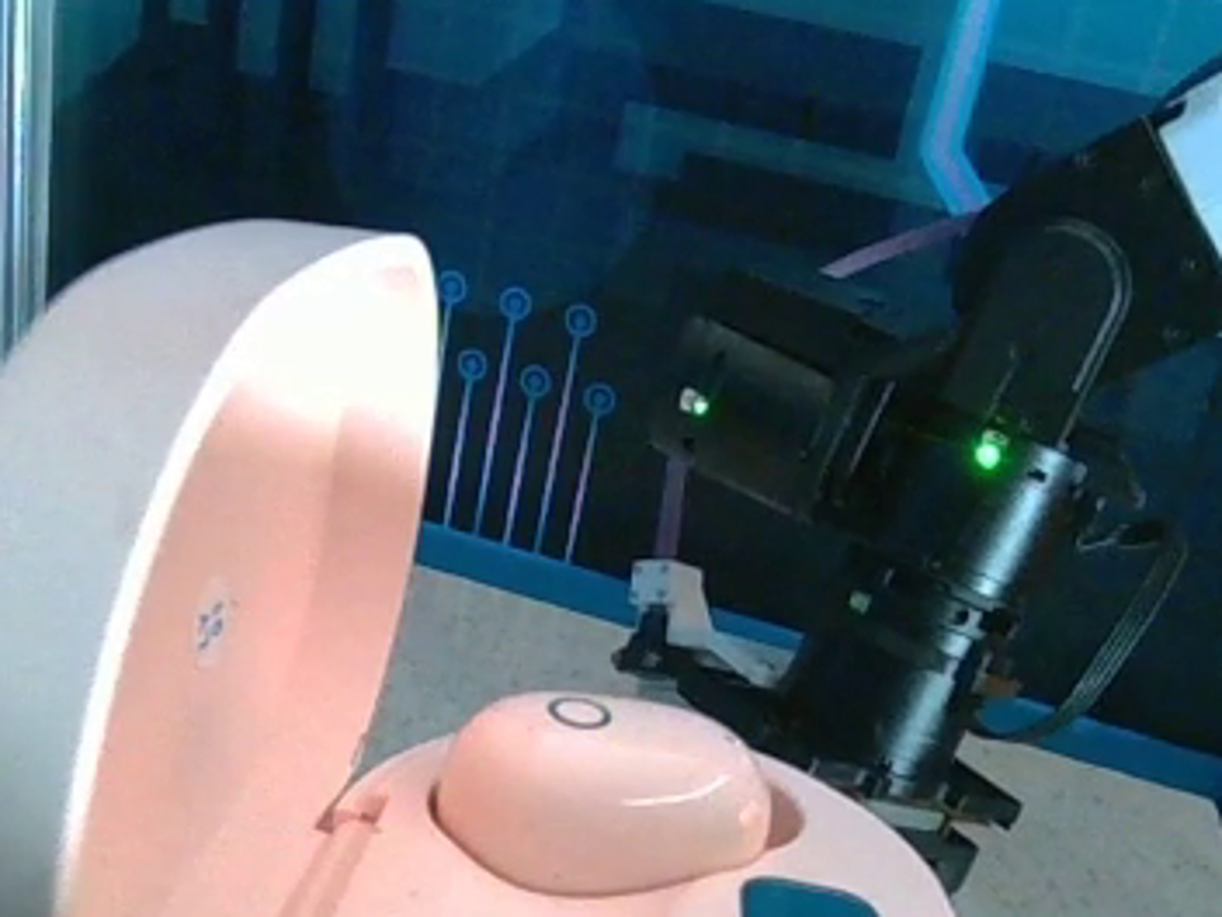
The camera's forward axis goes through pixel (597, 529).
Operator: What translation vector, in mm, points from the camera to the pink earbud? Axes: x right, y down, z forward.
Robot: (-1, 17, 88)
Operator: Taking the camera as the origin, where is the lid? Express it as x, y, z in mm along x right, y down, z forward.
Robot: (-19, -3, 58)
